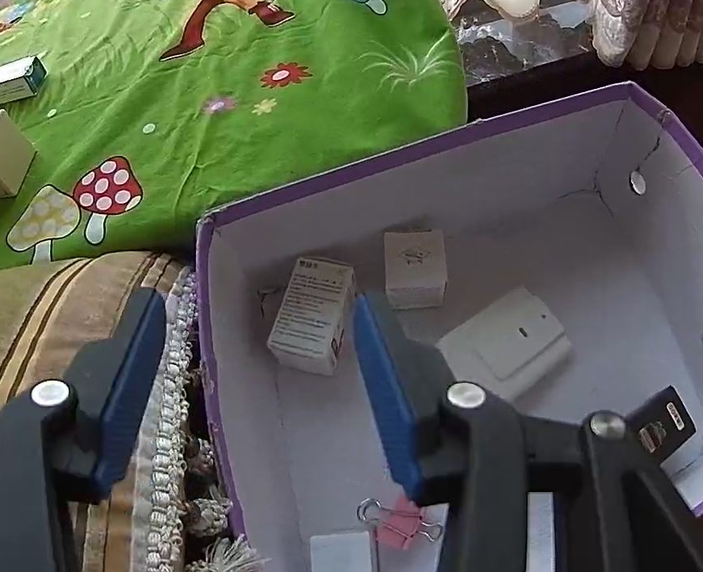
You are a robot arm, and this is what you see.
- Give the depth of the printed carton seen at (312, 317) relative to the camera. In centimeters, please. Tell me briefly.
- Around 32.1 centimetres.
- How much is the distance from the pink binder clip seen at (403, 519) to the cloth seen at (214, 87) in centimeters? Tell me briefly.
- About 32.6 centimetres.
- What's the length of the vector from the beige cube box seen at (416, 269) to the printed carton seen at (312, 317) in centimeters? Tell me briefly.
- The distance is about 7.4 centimetres.
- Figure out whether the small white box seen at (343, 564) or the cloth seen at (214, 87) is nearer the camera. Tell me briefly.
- The small white box is closer.
